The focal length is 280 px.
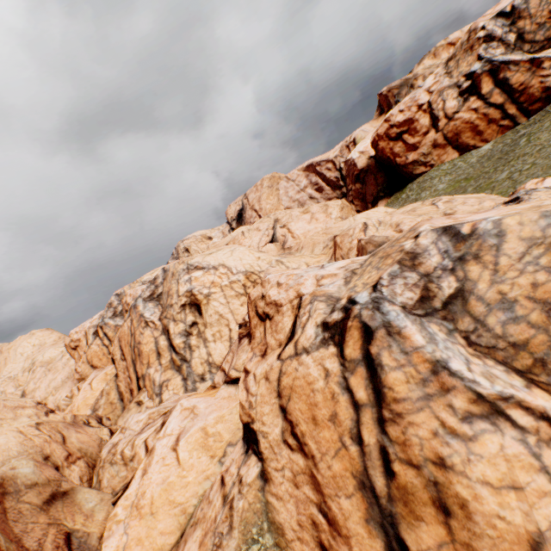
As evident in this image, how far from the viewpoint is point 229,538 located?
8.16 m

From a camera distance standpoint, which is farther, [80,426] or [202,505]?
[80,426]

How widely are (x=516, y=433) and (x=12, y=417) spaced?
22478 mm

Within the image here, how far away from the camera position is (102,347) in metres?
39.2

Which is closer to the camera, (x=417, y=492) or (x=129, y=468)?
(x=417, y=492)

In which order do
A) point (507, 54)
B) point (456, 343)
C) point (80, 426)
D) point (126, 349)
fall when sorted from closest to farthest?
point (456, 343) < point (80, 426) < point (126, 349) < point (507, 54)

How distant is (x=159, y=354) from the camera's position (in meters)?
25.2

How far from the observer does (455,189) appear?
30.7 m

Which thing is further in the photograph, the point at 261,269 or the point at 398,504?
the point at 261,269

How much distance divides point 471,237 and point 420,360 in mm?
3445

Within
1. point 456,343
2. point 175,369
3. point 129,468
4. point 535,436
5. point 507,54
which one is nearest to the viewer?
point 535,436

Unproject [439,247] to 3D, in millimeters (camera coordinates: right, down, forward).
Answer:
(4372, -746, 7344)

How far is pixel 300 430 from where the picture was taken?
8.05 m

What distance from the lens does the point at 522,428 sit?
4.68 metres

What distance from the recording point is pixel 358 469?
6480 mm

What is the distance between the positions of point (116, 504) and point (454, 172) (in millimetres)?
44497

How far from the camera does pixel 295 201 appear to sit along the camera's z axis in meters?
77.4

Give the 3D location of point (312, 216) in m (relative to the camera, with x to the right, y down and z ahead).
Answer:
(5.54, -8.94, 41.75)

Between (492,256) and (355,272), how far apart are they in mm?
3938

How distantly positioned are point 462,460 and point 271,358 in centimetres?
593

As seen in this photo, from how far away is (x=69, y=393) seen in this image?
1523 inches

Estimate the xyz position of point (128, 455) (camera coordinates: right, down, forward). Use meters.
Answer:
(-7.30, 8.93, 13.70)

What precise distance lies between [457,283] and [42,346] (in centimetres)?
6339
